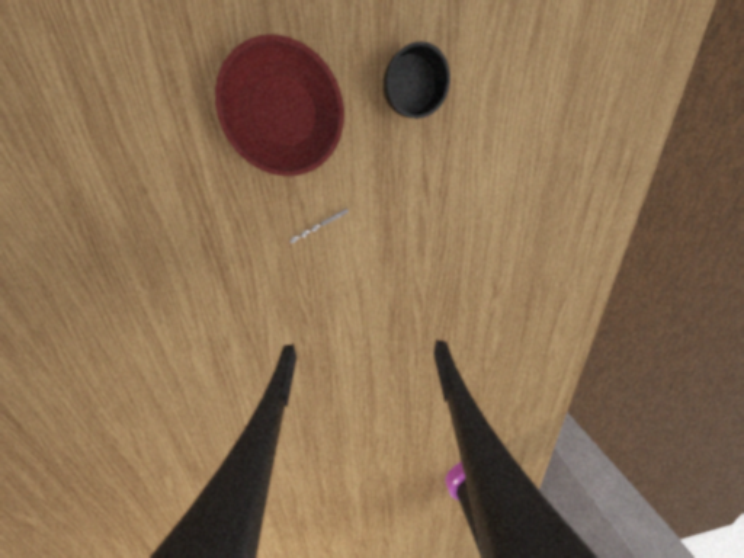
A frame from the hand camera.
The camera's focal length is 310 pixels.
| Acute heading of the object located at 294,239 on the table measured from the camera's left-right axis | 26 degrees |
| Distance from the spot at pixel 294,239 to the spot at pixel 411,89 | 15.3 centimeters |
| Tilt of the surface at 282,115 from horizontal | 0 degrees |
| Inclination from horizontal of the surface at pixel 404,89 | 0 degrees |
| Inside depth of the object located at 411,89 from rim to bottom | 2.1 centimeters |
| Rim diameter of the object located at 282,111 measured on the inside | 7.6 centimeters |
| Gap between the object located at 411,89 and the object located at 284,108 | 3.3 centimeters |
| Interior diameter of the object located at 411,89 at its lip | 4.2 centimeters |
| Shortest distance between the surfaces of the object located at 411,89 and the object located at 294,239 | 8.4 centimeters |
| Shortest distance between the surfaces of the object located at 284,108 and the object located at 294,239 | 5.0 centimeters |
